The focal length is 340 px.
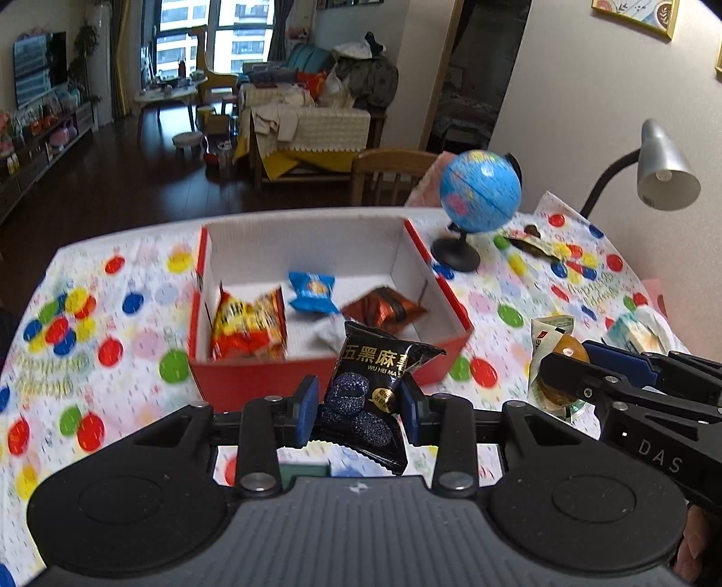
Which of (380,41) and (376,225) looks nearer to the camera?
(376,225)

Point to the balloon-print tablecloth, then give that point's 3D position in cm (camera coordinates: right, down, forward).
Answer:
(113, 316), at (-34.6, 2.2, 38.7)

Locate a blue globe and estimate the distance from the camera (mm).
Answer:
(478,193), 461 mm

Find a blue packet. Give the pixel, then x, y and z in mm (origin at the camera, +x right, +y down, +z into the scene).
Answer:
[312,291], at (-58, -12, 430)

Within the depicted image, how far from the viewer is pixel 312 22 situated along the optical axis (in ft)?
10.307

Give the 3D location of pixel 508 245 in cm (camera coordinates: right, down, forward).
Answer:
(30.2, -11.0, 62.2)

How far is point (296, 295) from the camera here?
47.1 cm

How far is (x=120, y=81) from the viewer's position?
2.816 meters

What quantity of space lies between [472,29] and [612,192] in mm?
4848

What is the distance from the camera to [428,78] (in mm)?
1806

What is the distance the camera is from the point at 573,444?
6.8 centimetres

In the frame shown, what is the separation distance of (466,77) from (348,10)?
2666 millimetres

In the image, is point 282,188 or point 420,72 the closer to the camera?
point 420,72

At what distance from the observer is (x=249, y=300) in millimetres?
452

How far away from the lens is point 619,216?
0.719 metres

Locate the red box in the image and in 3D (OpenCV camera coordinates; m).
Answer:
[253,379], at (-0.092, 0.070, 0.284)

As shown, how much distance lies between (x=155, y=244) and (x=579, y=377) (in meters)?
0.604

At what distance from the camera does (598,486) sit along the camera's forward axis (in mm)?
47

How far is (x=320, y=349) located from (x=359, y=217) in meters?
0.183

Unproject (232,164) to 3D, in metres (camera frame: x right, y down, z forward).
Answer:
(-0.890, -0.971, 2.155)

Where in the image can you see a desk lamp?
(664, 174)

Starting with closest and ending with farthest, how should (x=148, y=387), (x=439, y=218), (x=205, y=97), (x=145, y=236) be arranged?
(x=148, y=387), (x=145, y=236), (x=439, y=218), (x=205, y=97)

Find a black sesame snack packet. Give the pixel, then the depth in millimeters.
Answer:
(377, 384), 137 millimeters
